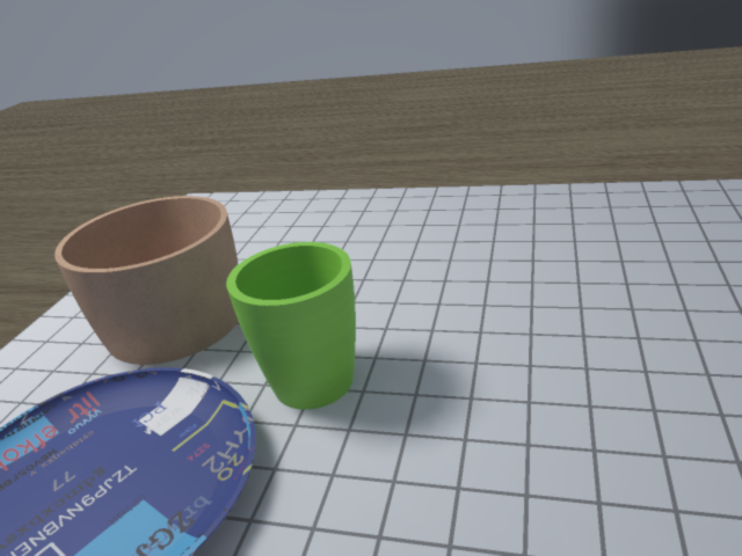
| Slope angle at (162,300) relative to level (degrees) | 87° |
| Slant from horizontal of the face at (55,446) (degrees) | 0° |
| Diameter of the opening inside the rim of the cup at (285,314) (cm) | 5 cm |
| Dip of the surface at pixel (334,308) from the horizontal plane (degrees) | 87° |
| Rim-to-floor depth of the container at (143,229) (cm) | 6 cm |
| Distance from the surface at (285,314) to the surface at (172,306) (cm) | 10 cm |
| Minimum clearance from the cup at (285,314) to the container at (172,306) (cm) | 4 cm |
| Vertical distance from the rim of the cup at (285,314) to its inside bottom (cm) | 6 cm |
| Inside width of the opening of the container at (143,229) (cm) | 9 cm |
